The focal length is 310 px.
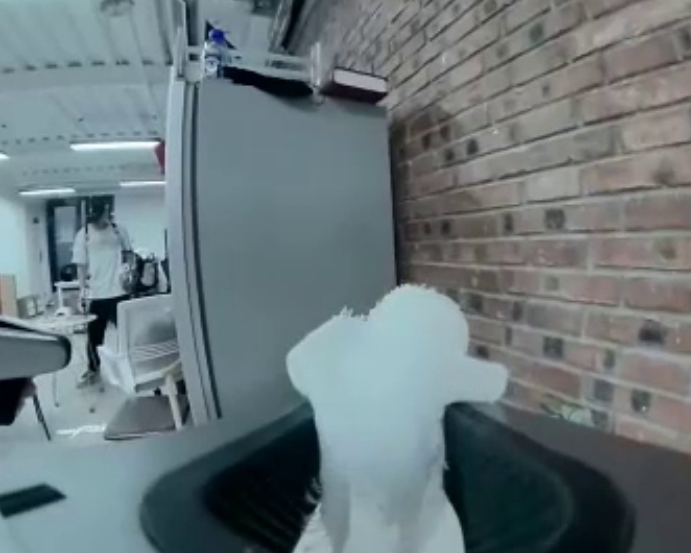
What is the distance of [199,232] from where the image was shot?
63.8 centimetres

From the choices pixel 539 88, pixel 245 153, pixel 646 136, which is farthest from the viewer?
pixel 245 153

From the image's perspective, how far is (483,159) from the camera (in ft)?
1.980

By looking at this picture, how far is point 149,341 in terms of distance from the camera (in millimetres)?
1696

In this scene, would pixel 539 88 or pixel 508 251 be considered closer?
pixel 539 88

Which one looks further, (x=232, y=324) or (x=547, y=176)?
(x=232, y=324)

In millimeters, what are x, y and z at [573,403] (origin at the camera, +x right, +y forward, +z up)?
(402, 470, -239)

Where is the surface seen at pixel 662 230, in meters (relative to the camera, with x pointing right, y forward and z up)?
(0.435, 0.310, 0.056)

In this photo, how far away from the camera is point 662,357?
323 mm

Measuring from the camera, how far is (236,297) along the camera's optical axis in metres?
0.683

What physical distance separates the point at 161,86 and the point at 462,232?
3.270m

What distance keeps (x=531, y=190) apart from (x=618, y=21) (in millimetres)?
326

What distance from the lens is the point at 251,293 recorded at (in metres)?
0.695

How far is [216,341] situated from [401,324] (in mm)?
648

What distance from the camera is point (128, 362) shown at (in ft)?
5.283

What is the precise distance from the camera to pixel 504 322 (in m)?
0.607

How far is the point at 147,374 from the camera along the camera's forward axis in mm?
1659

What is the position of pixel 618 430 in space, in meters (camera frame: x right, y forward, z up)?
(0.439, 0.386, -0.267)

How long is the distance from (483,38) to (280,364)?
86.6 cm

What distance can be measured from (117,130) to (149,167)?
771mm

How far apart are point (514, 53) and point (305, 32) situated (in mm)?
1649

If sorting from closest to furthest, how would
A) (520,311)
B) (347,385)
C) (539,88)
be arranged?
1. (347,385)
2. (539,88)
3. (520,311)

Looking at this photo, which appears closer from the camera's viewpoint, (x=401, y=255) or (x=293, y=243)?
(x=293, y=243)
